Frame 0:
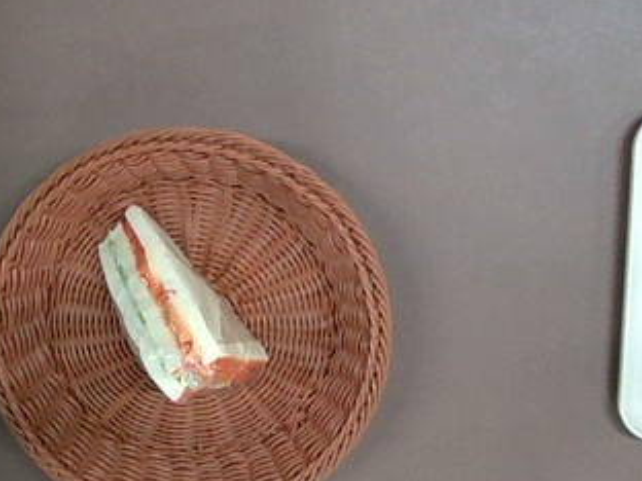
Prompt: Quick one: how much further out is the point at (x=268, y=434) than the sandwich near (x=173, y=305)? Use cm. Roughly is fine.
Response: 10 cm

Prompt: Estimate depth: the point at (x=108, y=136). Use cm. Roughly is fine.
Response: 59 cm

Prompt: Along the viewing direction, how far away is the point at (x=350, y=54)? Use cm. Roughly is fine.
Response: 59 cm

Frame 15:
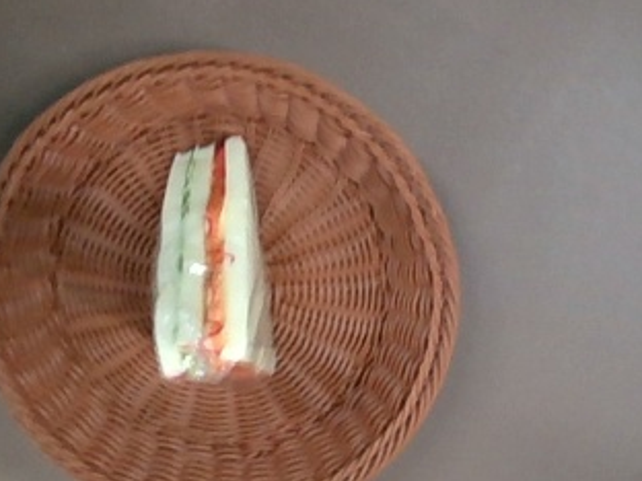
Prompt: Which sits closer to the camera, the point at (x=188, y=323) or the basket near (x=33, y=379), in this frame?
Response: The point at (x=188, y=323)

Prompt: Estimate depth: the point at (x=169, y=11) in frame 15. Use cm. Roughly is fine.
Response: 50 cm

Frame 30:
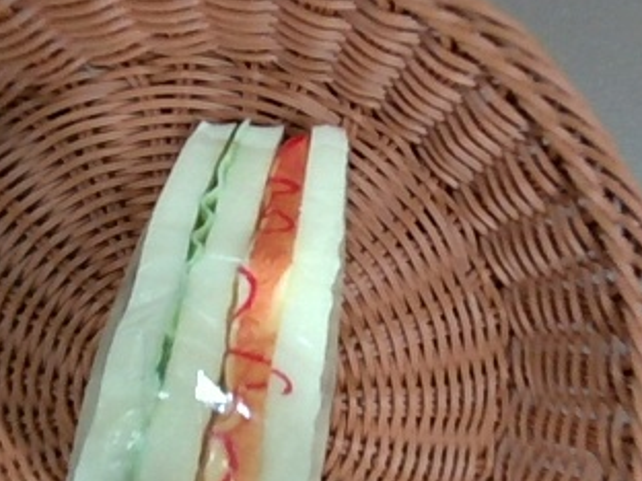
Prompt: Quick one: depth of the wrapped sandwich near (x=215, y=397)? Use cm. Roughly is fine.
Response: 18 cm

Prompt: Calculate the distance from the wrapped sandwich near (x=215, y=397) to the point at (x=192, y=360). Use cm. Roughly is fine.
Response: 1 cm

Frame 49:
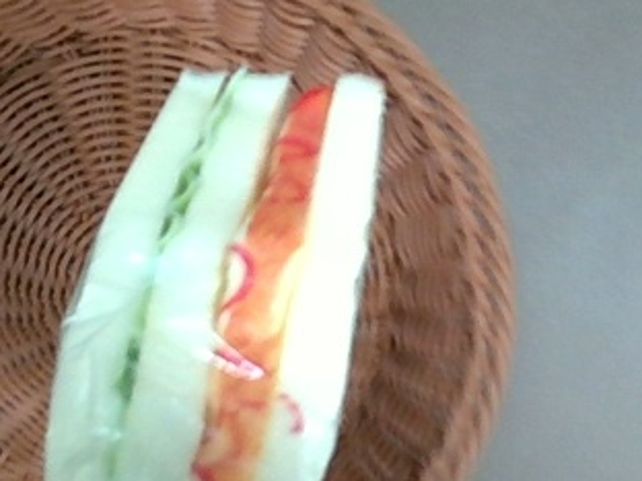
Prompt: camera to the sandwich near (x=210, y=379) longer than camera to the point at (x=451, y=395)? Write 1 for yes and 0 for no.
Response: 0

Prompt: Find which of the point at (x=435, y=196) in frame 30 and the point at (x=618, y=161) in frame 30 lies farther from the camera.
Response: The point at (x=435, y=196) in frame 30

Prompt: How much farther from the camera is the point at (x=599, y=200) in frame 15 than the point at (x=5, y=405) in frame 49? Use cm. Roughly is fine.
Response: 17 cm

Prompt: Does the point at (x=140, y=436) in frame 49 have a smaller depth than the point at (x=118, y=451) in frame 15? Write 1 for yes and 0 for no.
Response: 1

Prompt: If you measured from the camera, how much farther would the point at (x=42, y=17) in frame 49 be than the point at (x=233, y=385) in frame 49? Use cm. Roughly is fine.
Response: 18 cm

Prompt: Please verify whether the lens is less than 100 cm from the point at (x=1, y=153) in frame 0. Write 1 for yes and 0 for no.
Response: 1

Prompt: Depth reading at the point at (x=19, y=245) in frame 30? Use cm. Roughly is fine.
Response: 25 cm

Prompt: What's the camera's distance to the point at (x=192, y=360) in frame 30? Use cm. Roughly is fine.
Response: 18 cm

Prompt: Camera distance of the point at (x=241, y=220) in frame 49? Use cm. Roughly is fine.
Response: 15 cm

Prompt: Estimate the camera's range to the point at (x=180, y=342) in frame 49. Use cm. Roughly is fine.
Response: 13 cm

